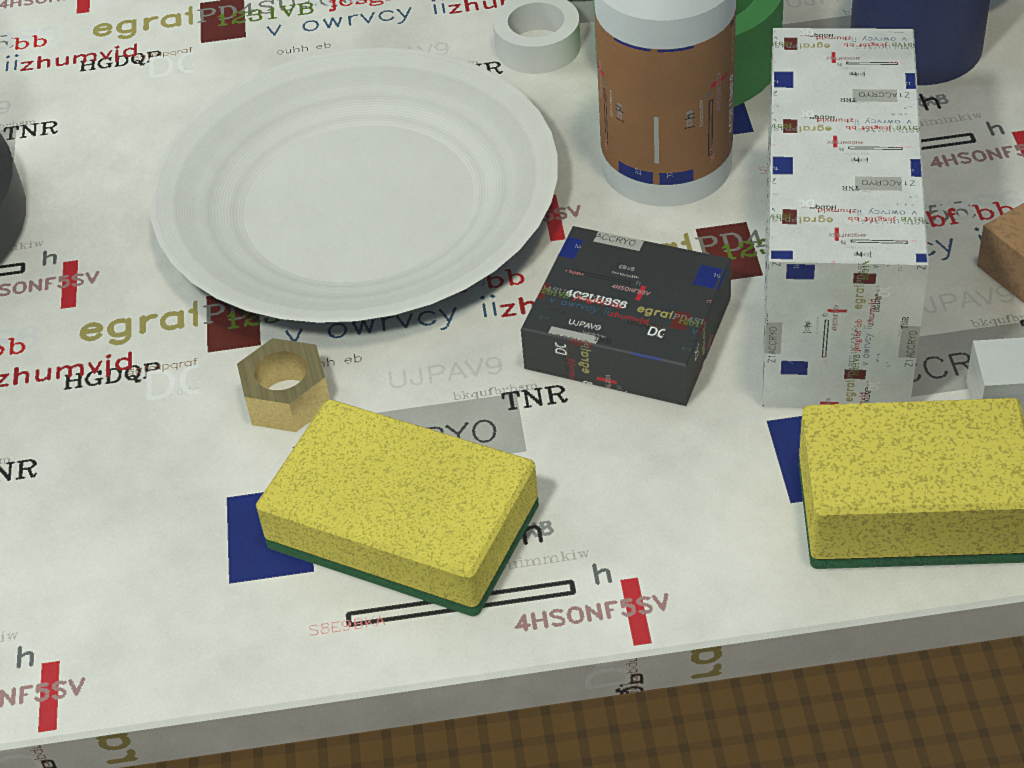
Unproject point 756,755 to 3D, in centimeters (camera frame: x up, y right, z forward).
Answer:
(-33.4, 22.0, 167.3)

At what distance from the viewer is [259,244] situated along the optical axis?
95.9 cm

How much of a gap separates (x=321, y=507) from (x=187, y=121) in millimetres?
292

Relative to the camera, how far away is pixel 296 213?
38.32 inches

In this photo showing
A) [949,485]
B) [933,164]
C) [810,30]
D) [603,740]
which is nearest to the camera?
[949,485]

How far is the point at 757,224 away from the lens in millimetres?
950

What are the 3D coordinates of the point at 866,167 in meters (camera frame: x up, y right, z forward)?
(0.097, 0.158, 0.831)

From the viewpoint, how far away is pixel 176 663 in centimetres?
79.3

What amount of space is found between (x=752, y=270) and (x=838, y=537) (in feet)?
0.62

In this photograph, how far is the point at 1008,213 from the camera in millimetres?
901

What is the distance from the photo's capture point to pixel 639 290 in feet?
2.90

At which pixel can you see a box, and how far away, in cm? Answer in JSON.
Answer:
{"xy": [843, 218], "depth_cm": 81.0}

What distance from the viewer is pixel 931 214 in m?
0.95

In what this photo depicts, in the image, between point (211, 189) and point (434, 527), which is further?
point (211, 189)

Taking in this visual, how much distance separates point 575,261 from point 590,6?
0.747 feet

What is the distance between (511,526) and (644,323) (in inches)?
4.93

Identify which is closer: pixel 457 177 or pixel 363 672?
pixel 363 672

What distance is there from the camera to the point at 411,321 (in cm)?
92.0
